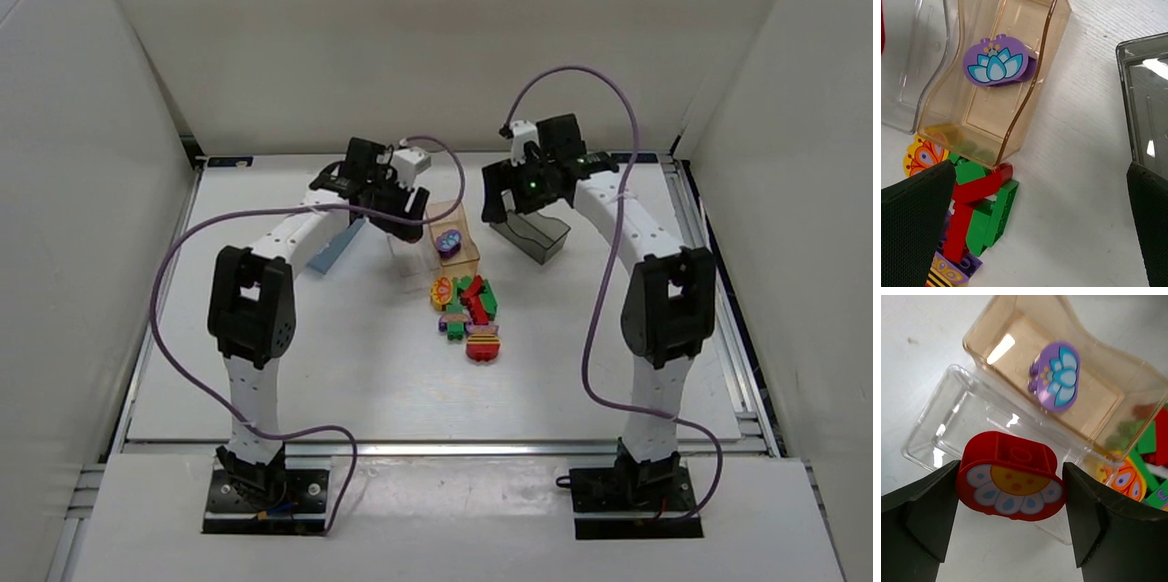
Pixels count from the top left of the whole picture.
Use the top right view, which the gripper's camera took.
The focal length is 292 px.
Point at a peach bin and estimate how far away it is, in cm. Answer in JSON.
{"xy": [1009, 20], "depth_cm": 29.0}
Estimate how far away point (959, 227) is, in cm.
29.4
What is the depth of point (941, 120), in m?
0.278
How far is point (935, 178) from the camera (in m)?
0.126
